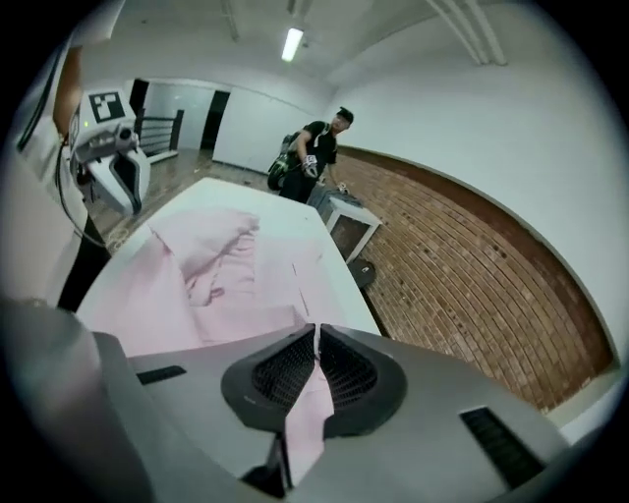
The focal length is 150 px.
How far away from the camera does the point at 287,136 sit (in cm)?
251.3

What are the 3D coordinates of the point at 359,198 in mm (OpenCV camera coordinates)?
(544, -710, 1835)

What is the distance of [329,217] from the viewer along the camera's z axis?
1.282 meters

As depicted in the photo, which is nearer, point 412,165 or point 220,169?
point 412,165

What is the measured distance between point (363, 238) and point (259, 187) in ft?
7.453

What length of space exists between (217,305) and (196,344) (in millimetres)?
72

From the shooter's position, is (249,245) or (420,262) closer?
(249,245)

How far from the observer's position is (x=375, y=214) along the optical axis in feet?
5.126

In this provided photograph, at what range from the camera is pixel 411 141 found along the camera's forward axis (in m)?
1.066

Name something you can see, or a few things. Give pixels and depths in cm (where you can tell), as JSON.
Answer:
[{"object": "small white table", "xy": [349, 212], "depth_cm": 126.7}, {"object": "person", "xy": [317, 147]}]

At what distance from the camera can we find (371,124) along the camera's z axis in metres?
1.553

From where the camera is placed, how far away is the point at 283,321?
0.230 meters

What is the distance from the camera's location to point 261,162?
3.575 meters

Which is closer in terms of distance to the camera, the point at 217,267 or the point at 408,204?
the point at 217,267

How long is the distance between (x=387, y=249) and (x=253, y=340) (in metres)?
1.487

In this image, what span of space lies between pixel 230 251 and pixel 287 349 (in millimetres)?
291

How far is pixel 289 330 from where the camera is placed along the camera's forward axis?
0.096 m

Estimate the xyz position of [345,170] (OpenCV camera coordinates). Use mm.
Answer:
(450, -1340, 2193)
